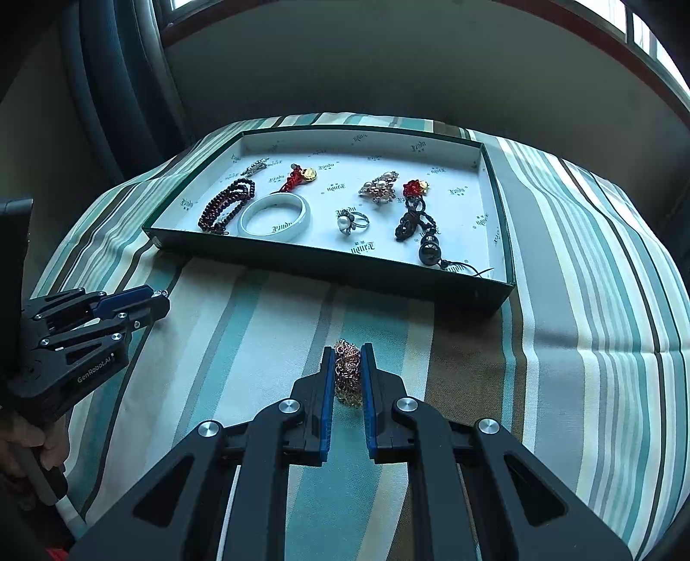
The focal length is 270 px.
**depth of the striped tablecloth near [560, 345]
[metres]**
0.148 metres

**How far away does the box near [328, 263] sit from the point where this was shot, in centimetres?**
17.5 centimetres

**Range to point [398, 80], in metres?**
0.531 metres

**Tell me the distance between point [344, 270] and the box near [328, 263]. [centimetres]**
1.2 centimetres

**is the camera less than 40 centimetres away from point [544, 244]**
yes

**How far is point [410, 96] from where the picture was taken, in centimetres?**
56.3 centimetres

